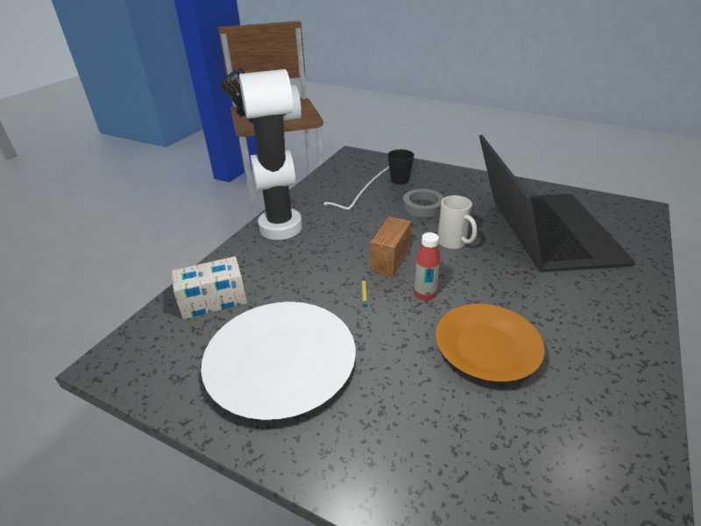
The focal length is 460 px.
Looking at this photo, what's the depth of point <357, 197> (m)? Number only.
1.254
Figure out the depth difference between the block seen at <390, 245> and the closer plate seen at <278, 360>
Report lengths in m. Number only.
0.139
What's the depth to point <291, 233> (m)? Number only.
1.102
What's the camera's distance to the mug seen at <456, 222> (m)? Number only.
1.017
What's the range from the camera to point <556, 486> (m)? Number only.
0.618
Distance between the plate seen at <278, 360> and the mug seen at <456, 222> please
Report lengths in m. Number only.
0.493
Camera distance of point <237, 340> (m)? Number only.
0.834
